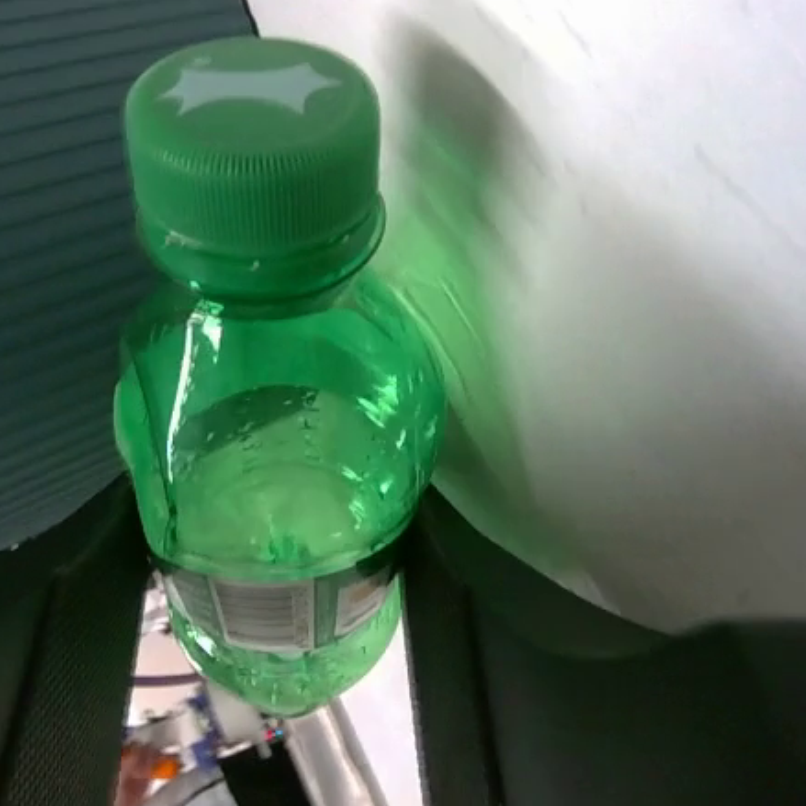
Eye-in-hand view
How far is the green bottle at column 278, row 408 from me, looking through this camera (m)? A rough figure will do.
Close to 0.10 m.
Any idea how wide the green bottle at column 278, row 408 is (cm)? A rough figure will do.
Somewhere near 5 cm.
